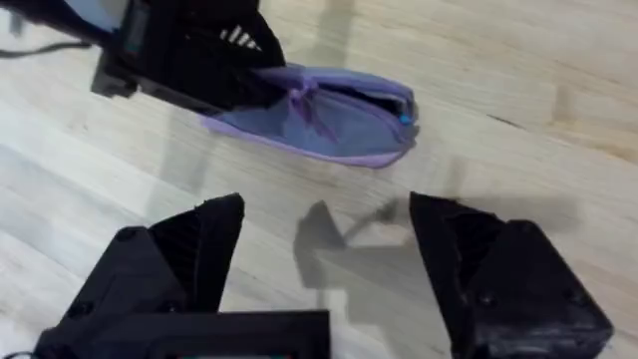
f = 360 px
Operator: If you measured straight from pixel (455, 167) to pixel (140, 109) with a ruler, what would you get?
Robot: About 34.8 cm.
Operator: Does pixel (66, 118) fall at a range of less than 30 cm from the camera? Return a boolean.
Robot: False
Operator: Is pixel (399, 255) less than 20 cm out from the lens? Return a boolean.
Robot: False
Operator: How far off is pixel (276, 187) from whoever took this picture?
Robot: About 37.0 cm.
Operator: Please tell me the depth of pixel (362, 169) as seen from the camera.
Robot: About 35.3 cm.
